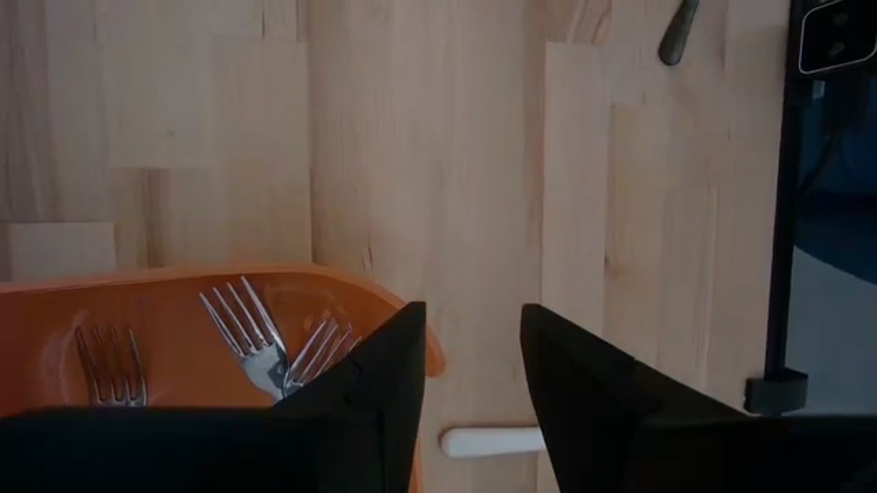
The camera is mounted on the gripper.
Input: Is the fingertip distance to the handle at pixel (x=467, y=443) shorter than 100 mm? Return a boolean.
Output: False
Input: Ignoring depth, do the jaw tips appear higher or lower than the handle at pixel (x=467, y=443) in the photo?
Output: In the photo, the jaw tips appear higher than the handle at pixel (x=467, y=443).
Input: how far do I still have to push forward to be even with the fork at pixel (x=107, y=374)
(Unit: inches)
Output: Approx. 3.3 in.
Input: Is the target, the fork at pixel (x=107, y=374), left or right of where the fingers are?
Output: Left, that's it.
